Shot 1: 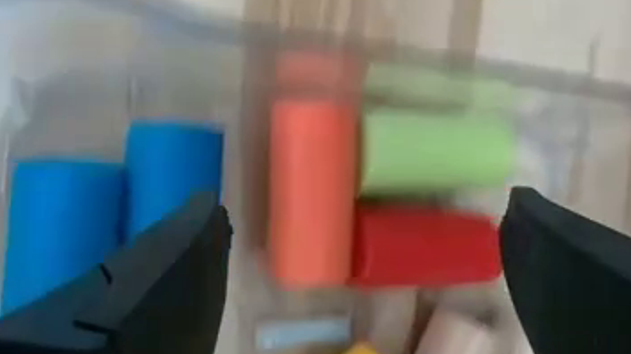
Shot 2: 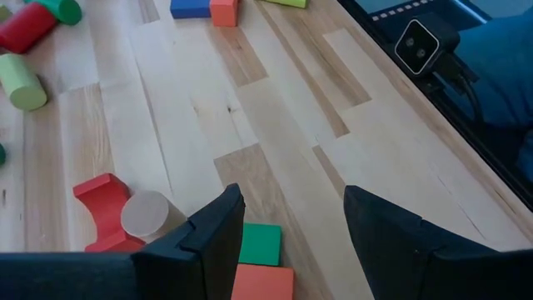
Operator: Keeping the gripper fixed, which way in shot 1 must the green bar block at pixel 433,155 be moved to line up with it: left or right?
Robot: Left
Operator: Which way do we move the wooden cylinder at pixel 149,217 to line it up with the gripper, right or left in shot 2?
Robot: Right
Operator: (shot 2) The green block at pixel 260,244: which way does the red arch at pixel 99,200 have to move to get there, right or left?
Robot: Right
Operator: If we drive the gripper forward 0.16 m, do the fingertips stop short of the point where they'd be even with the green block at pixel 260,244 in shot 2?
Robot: No
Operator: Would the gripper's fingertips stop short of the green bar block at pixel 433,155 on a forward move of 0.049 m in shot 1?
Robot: Yes
